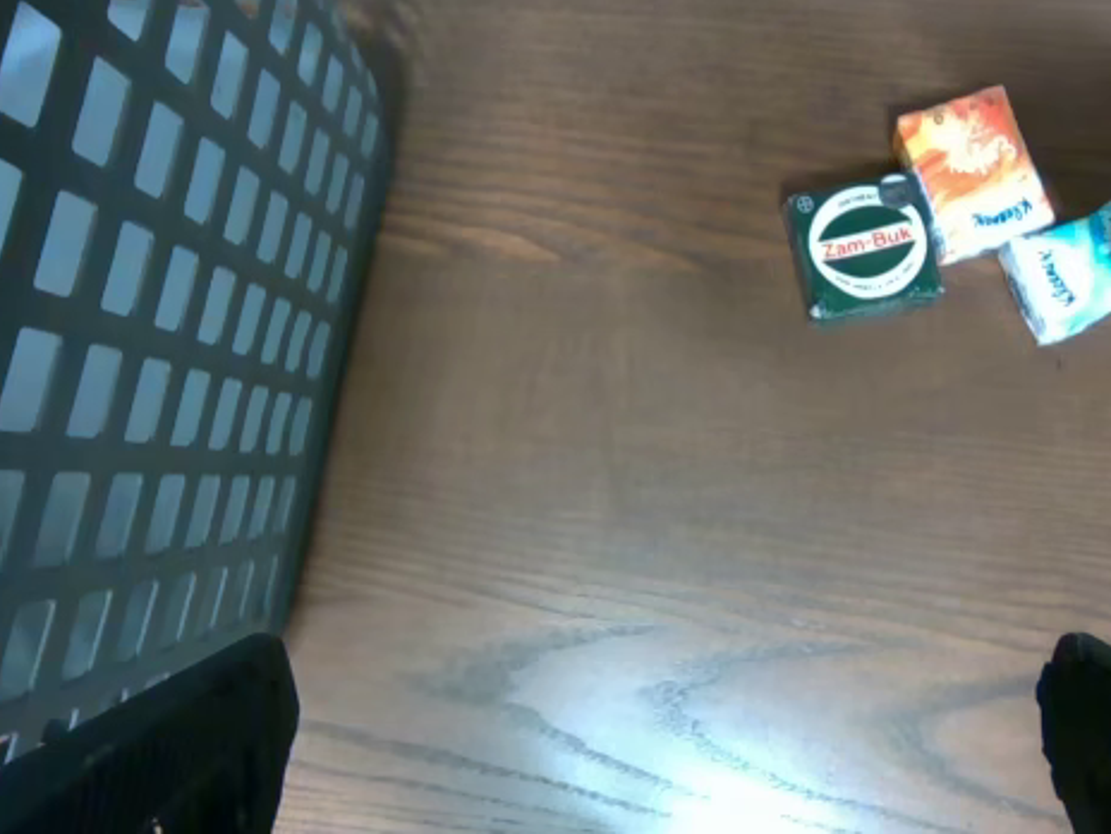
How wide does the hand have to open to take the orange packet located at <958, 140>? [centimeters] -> 4.9 cm
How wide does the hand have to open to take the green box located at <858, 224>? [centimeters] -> 6.6 cm
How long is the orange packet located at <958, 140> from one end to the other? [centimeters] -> 7.5 cm
